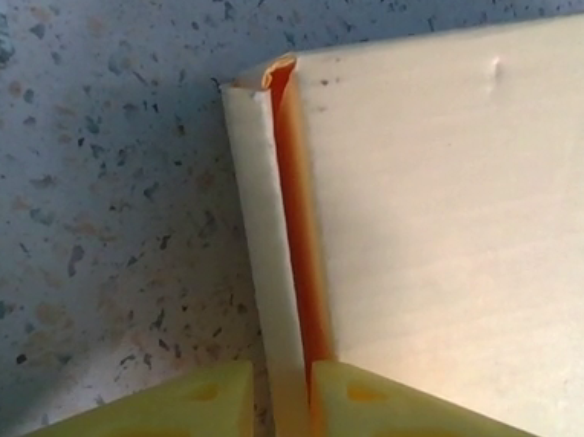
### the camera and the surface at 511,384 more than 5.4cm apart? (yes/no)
Yes

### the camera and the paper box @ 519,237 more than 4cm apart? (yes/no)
Yes

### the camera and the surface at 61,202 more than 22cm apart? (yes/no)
No

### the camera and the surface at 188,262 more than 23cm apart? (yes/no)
No

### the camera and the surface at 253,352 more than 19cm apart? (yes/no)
No

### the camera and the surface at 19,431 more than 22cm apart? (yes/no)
No

